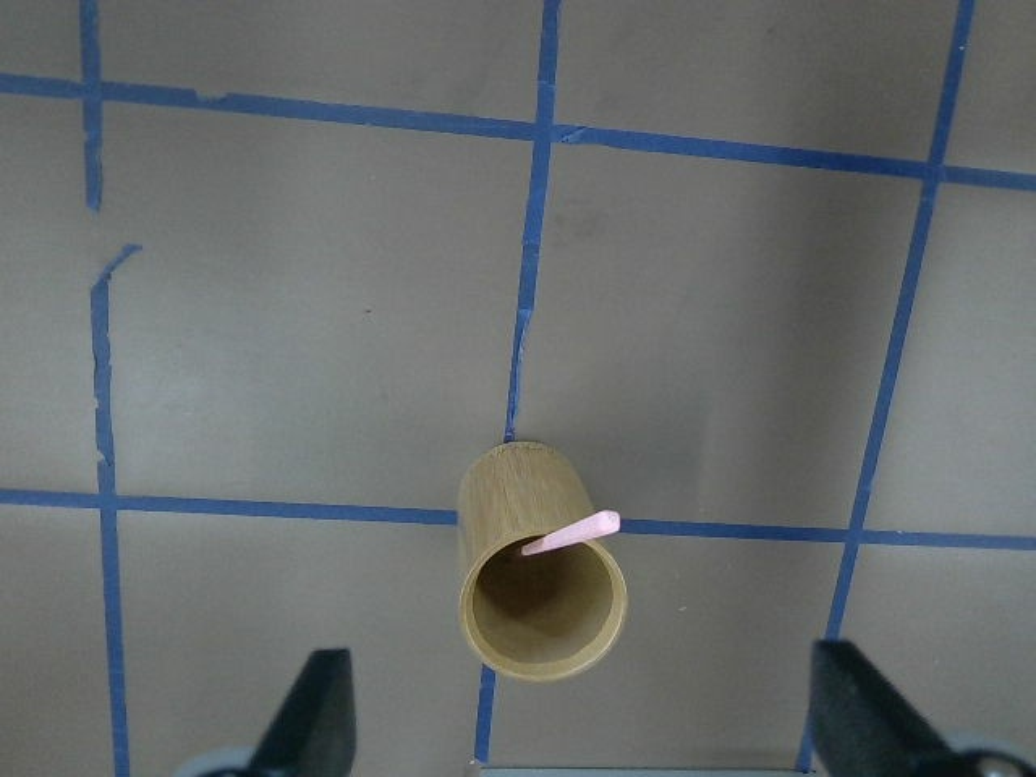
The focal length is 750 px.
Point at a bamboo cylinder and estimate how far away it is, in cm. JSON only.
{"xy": [541, 615], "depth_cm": 41.9}
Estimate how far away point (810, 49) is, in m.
0.423
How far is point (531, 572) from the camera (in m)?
0.458
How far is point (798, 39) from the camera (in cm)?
42.2
